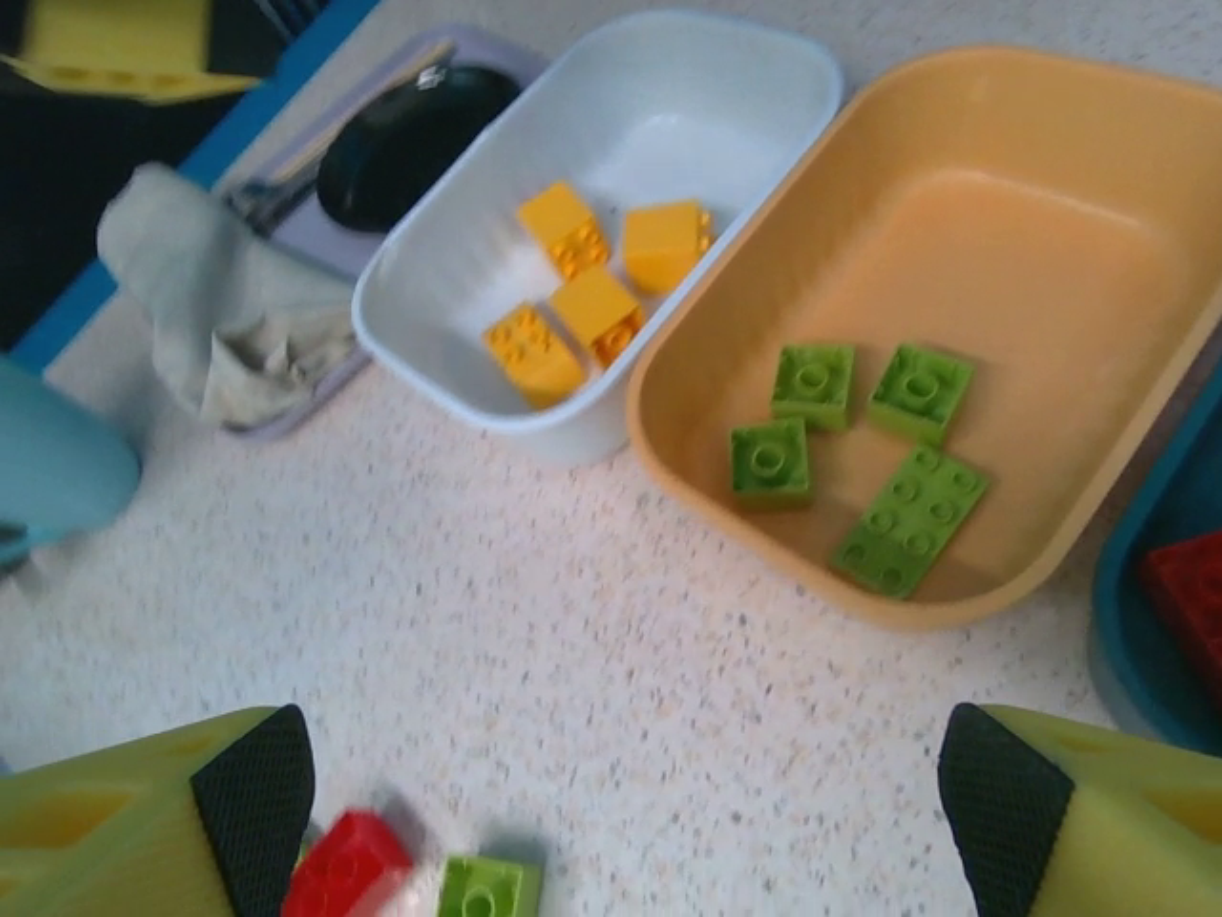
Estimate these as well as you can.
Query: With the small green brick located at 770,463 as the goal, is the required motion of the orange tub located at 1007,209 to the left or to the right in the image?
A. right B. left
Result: B. left
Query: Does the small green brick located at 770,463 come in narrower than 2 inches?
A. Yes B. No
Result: A. Yes
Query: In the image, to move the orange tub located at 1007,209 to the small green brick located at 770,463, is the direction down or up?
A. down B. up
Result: A. down
